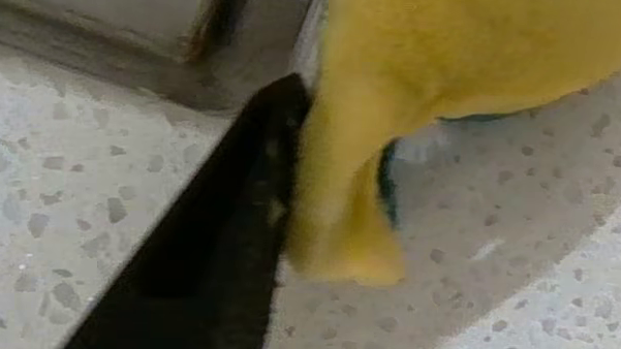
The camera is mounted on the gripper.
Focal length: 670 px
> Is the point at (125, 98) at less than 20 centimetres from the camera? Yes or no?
yes
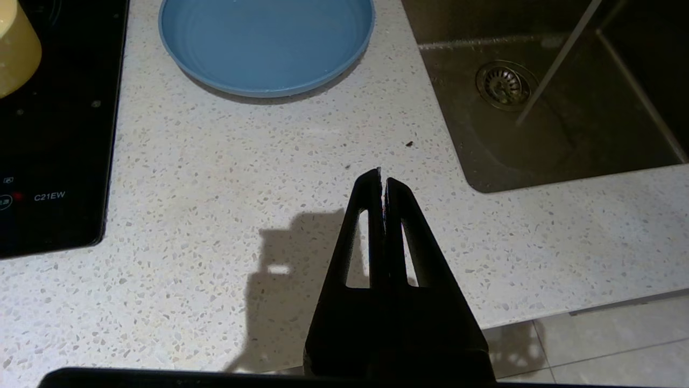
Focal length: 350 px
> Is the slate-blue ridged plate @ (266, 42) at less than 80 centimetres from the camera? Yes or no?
yes
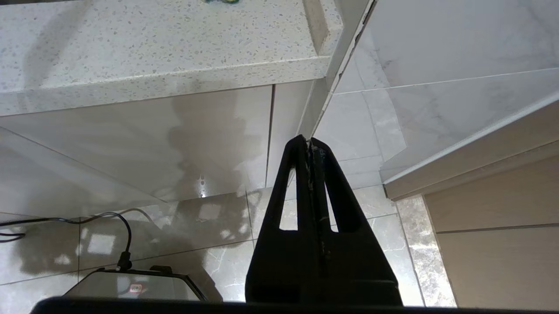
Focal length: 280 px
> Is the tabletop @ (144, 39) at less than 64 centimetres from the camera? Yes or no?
yes
